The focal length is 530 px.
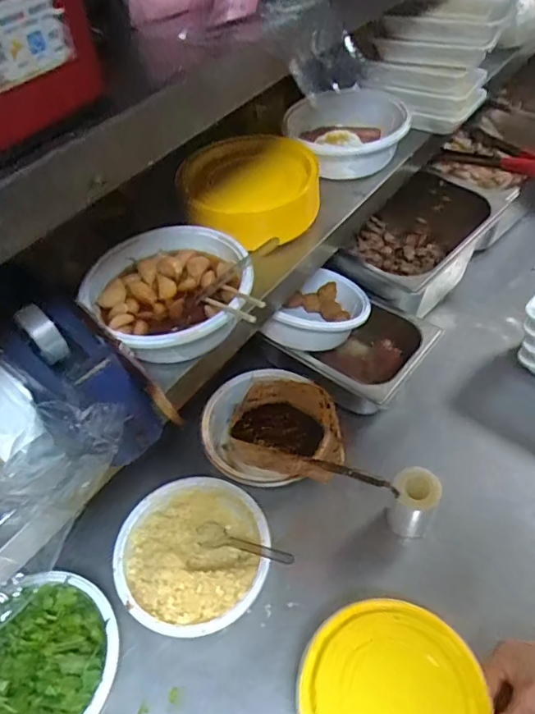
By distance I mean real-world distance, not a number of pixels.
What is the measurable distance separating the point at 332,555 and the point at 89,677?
0.954 feet

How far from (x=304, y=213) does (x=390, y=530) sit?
404 mm

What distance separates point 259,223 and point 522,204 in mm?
693

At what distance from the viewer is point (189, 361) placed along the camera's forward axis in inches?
20.88

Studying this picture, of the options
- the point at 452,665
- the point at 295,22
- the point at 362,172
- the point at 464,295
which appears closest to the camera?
the point at 295,22

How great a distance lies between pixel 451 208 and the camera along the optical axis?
884 millimetres

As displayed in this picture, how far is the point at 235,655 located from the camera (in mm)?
575

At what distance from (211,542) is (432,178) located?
0.642m

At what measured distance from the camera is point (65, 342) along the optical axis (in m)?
0.456

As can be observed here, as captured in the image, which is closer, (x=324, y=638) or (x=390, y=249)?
(x=324, y=638)

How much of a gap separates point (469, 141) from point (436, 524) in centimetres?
67.9

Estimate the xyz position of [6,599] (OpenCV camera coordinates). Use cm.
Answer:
(-19.9, 18.5, 40.8)

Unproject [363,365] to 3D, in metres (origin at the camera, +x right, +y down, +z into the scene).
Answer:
(0.149, 0.013, 0.827)

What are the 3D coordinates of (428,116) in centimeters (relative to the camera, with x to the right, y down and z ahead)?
(22.4, -33.3, 74.1)

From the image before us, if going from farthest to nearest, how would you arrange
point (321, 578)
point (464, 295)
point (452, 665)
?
1. point (464, 295)
2. point (321, 578)
3. point (452, 665)

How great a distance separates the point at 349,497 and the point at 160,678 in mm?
294

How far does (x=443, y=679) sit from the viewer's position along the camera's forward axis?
493 mm

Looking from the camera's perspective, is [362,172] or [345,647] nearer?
[345,647]

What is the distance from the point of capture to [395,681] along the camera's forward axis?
49.3 centimetres

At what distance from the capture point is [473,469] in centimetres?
69.4

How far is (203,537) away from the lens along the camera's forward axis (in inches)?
25.46

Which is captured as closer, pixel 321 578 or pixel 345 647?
pixel 345 647

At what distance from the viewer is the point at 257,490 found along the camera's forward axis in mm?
665
